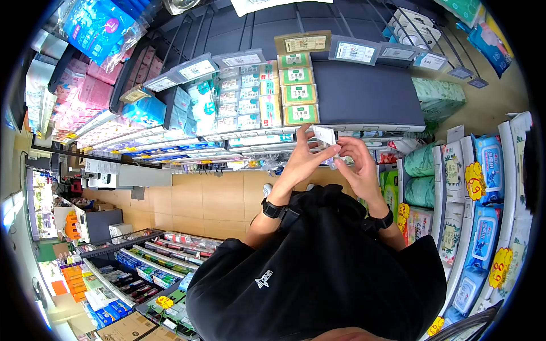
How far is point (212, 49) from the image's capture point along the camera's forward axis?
1.395 ft

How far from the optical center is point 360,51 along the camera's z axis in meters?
0.191

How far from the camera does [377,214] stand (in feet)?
1.106

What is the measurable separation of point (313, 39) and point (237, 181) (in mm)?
1626

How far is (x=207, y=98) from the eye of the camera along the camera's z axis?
0.579m

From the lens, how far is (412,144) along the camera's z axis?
849 mm

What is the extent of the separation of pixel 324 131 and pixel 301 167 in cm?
10.5

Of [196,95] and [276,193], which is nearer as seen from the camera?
[276,193]

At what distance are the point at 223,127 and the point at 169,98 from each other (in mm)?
222

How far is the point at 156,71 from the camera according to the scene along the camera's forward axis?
1.547 ft

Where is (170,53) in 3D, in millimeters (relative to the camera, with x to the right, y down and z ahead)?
(-356, -417, 451)

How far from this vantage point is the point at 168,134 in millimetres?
609

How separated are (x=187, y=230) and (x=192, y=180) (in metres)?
0.588

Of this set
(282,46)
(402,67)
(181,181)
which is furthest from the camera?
(181,181)

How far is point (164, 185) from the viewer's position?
188.7 cm

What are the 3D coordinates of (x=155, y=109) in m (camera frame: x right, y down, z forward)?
(-0.335, -0.177, 0.415)

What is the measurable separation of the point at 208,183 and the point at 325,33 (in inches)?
69.57

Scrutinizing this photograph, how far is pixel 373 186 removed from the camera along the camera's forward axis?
31.8cm

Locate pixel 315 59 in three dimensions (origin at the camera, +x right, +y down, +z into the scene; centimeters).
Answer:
(17.0, -41.3, 55.0)

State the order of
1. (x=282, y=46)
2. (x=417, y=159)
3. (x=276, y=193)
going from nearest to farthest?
(x=282, y=46)
(x=276, y=193)
(x=417, y=159)

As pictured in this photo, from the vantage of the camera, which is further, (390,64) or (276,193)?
(390,64)

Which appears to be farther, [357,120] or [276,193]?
[357,120]

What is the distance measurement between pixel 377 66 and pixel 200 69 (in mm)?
679
